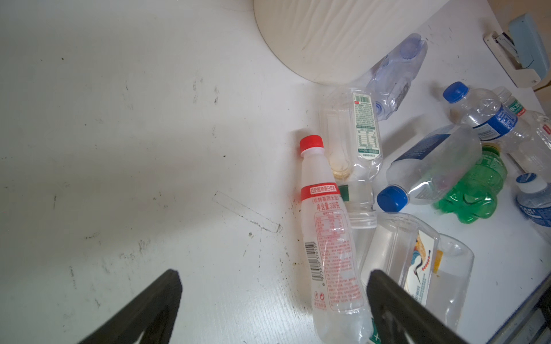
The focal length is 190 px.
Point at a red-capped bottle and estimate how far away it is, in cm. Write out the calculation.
Pixel: (330, 238)
Edges: (303, 243), (352, 237)
Size in pixels = √((352 - 303)² + (243 - 237)²) = 49 px
Physical size ≈ 5.0 cm
Distance from the camera = focal length × physical size / size in pixels = 190 × 5.0 / 49 = 19.4 cm
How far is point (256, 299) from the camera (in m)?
0.209
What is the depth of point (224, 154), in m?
0.231
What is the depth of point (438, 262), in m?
0.229
